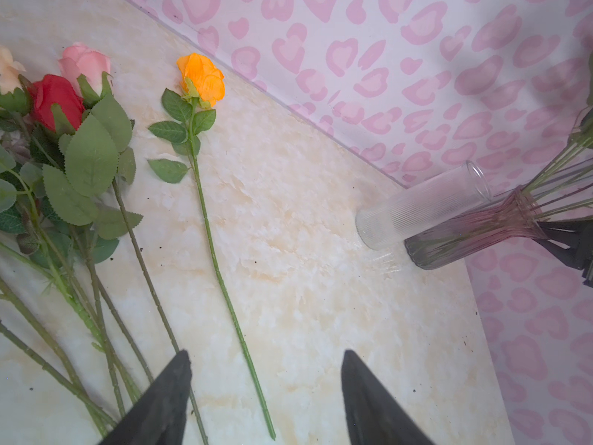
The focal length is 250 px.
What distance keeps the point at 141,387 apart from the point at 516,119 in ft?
2.641

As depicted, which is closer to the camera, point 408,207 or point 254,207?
point 254,207

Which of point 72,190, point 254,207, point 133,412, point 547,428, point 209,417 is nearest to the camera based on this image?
point 133,412

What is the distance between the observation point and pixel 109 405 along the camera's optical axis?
0.662 feet

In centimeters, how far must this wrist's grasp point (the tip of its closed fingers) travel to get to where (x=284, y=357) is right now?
26.0

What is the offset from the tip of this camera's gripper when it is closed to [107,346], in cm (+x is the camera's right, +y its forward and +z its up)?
(-15.7, 11.0, -5.4)

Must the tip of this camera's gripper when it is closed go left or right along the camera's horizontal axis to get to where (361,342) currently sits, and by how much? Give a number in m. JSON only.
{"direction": "right", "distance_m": 0.116}

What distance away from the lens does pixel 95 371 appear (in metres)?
0.202

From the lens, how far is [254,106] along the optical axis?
466 millimetres

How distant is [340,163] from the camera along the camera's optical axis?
0.580m

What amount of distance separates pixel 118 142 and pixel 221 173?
0.453 ft

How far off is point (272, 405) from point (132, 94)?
42.0 cm

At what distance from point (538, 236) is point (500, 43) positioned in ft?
1.034

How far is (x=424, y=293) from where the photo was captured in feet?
1.967

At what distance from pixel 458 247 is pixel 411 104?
11.73 inches

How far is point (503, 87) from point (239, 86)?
0.514m

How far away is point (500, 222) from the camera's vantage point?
50.7 centimetres

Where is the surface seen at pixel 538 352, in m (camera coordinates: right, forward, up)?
(0.566, 0.675, -0.288)

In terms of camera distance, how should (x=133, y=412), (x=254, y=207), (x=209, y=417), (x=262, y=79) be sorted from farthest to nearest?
1. (x=262, y=79)
2. (x=254, y=207)
3. (x=209, y=417)
4. (x=133, y=412)

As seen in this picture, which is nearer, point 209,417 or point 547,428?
point 209,417

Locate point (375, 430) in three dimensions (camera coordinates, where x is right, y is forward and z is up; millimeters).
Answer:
(20, 69, -51)

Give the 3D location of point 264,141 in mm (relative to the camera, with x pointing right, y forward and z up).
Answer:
(-63, 449, 138)

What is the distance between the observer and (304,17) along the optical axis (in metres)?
0.431

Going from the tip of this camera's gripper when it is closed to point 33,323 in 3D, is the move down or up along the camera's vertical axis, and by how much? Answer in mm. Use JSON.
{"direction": "down", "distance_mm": 27}

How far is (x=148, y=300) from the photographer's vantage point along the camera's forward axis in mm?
248

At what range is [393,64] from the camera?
500 mm
